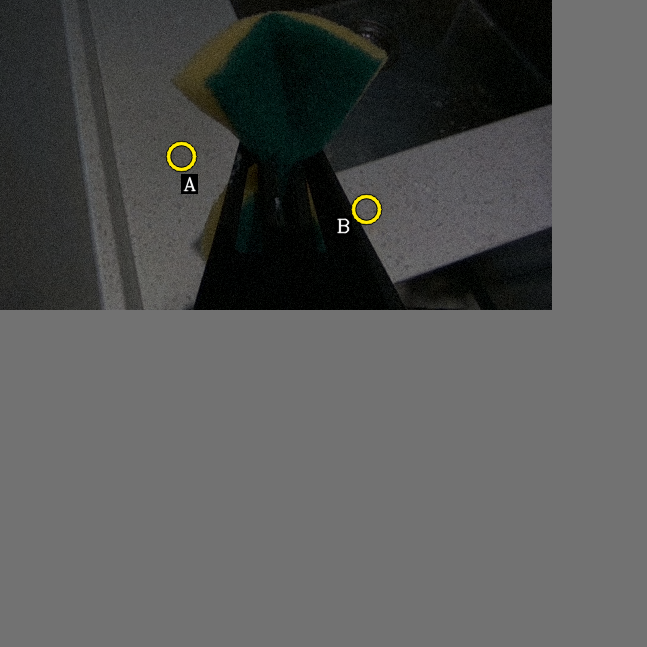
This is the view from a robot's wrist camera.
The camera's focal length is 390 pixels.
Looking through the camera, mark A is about 13 in away.
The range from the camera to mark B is 13 in.
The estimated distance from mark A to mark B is 6 in.
